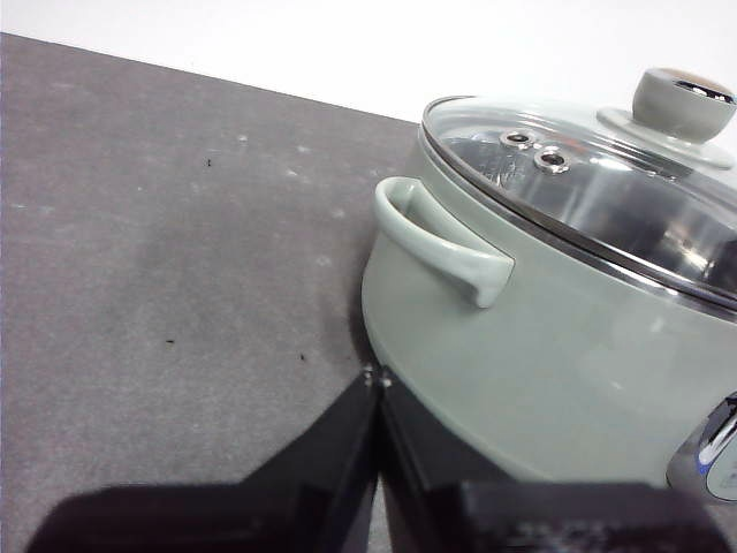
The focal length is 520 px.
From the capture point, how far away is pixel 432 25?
731 millimetres

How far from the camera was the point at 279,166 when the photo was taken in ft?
1.692

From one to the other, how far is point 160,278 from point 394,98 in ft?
1.803

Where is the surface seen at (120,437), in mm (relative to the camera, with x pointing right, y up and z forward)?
(-114, -71, 233)

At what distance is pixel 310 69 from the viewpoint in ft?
2.396

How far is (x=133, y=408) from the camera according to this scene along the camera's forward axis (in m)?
0.247

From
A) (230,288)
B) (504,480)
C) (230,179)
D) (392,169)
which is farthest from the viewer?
(392,169)

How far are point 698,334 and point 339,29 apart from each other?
2.131ft

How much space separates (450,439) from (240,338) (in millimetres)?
231

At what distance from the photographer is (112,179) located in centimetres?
41.0

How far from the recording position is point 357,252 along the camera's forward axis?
419 millimetres

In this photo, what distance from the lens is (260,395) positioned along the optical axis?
0.896 feet

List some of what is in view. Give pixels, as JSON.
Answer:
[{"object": "domed glass lid", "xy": [599, 190]}]

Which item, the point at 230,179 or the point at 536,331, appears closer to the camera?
the point at 536,331

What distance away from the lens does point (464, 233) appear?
21.9cm

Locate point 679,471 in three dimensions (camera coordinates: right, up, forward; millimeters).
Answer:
(131, -84, 227)

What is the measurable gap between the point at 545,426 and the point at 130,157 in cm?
39.8

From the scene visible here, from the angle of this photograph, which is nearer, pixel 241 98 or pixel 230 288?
pixel 230 288
